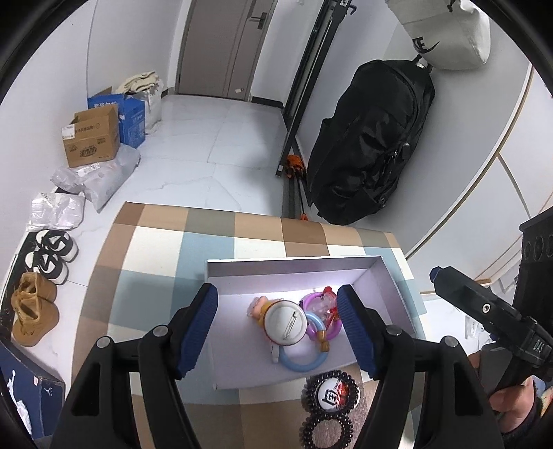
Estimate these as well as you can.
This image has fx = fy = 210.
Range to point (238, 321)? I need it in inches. Somewhere near 7.5in.
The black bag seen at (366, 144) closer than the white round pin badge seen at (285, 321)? no
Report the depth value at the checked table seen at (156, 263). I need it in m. Depth: 0.202m.
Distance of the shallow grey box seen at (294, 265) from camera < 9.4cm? no
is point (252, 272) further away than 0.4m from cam no
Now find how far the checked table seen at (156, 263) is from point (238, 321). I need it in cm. roughly 10.8cm
